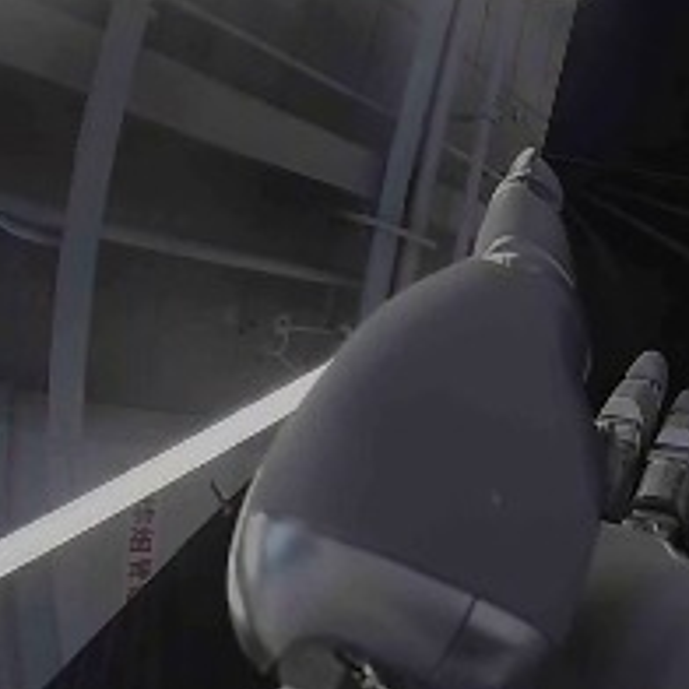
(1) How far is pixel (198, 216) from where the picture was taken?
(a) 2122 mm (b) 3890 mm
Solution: a
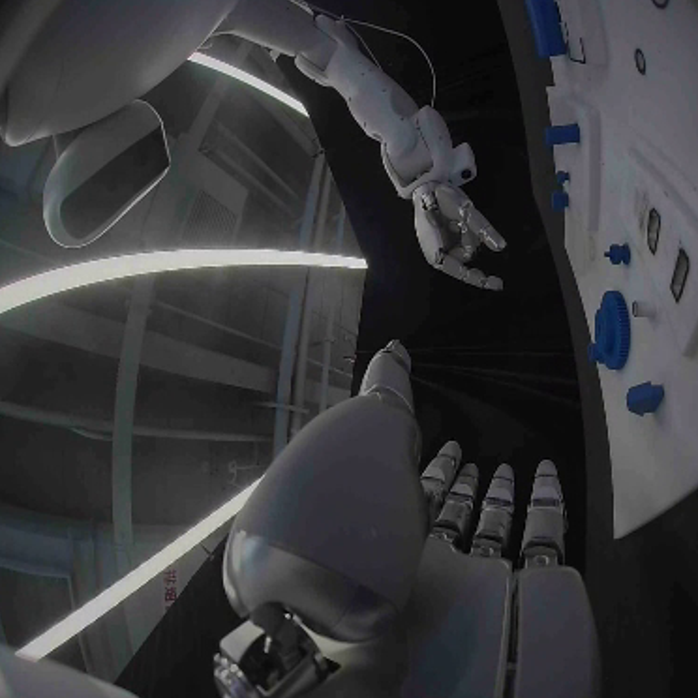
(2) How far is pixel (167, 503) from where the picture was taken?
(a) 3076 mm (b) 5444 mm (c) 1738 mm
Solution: c
